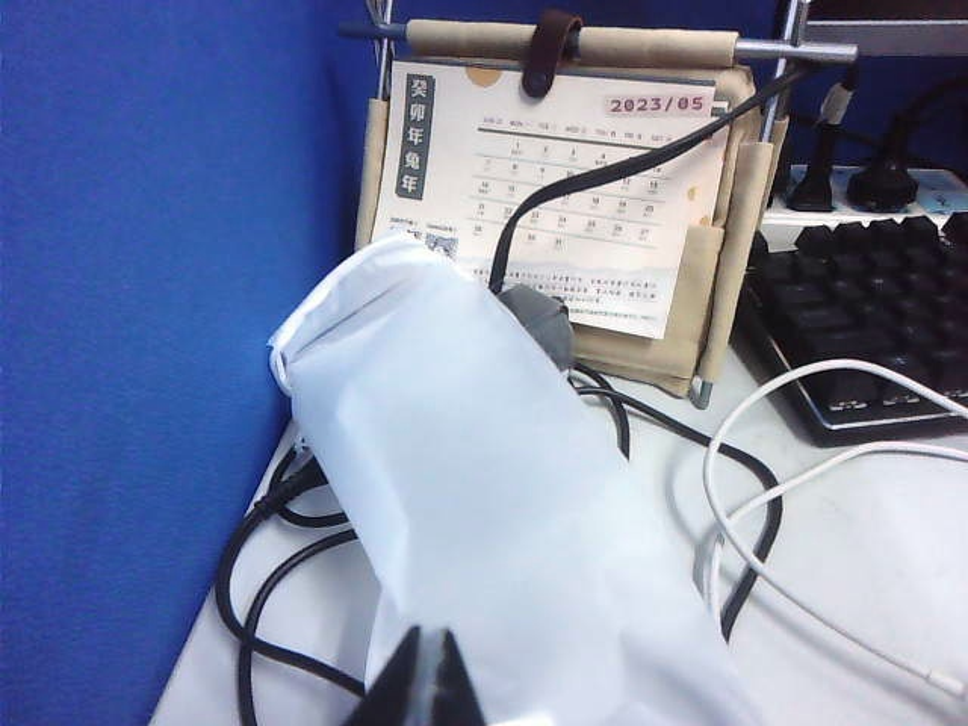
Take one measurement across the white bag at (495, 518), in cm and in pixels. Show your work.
Real size ≈ 8.9 cm
Edge pixels: (375, 576), (623, 457)
Size in pixels = √((623 - 375)² + (576 - 457)²) = 275 px
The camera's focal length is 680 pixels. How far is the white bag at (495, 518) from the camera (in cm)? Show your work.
Distance = focal length · real size / size in pixels = 680 · 8.9 / 275 = 22.0 cm
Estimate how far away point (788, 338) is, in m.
0.325
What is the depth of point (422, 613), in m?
0.195
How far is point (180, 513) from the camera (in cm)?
23.7
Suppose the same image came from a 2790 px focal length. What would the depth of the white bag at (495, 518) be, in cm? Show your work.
Distance = focal length · real size / size in pixels = 2790 · 8.9 / 275 = 90.3 cm
